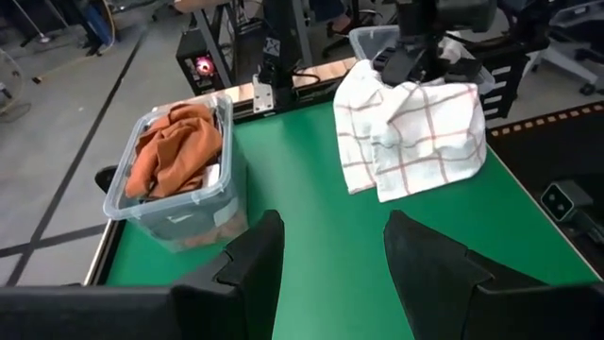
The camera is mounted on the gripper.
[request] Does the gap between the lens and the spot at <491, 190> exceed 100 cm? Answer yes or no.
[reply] no
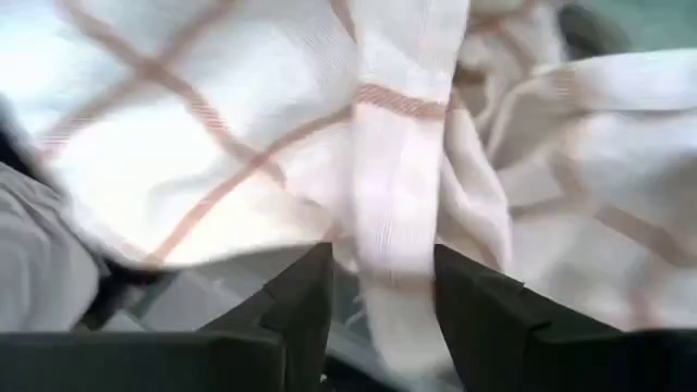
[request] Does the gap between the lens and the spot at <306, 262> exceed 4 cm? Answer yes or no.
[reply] yes
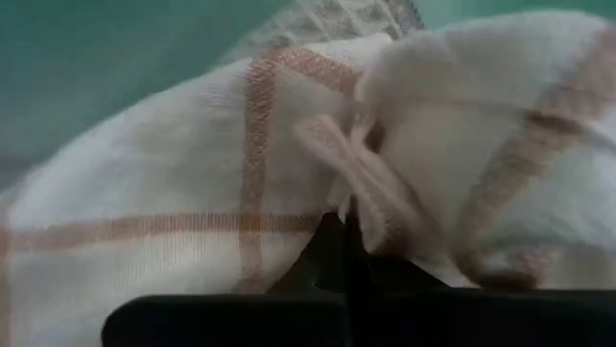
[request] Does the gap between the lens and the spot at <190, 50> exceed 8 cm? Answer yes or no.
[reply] yes
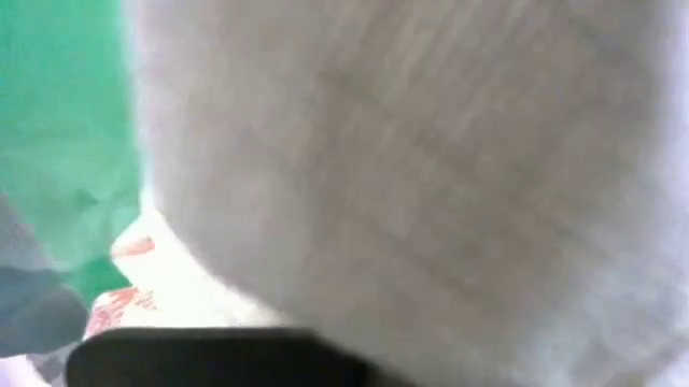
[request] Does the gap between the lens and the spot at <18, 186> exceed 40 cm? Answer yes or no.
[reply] no
